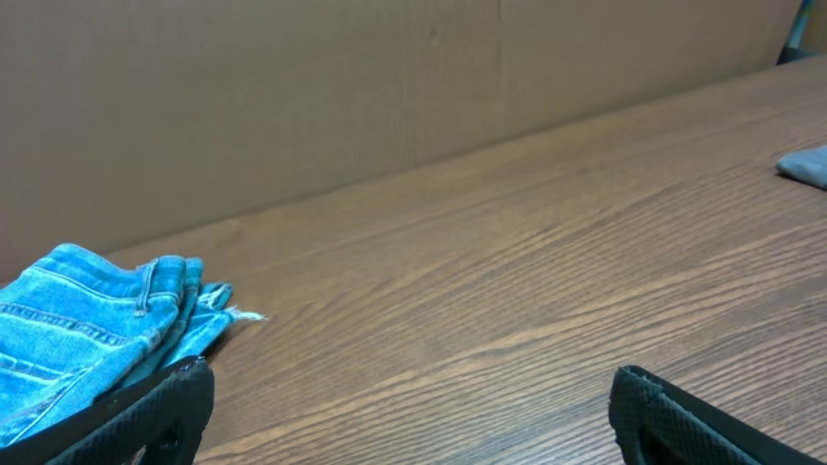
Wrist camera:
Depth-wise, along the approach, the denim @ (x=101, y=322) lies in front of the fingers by 20.5 cm.
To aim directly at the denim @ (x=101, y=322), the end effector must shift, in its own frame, down.
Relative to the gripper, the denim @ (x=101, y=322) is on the left.
